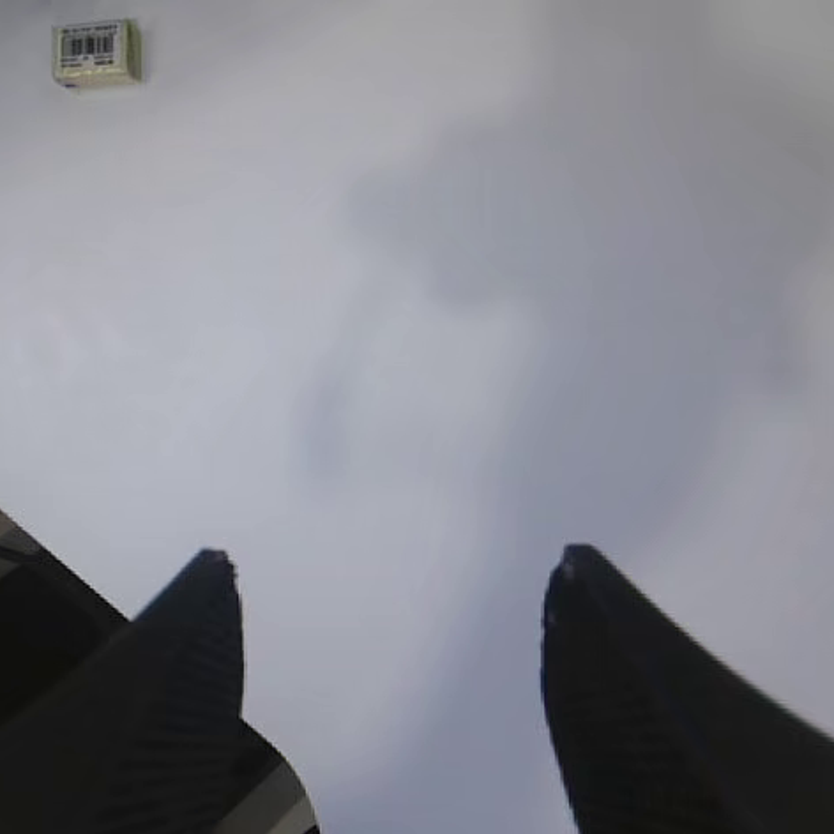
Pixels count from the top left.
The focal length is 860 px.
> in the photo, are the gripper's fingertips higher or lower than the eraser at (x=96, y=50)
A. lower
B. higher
A
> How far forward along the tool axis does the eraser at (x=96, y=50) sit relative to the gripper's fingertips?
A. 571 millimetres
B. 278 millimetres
B
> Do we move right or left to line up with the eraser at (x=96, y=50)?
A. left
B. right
A
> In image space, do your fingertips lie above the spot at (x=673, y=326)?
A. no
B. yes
A
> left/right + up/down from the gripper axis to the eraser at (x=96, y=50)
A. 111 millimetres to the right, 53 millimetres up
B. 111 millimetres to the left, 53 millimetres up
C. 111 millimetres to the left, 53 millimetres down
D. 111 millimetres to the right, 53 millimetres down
B
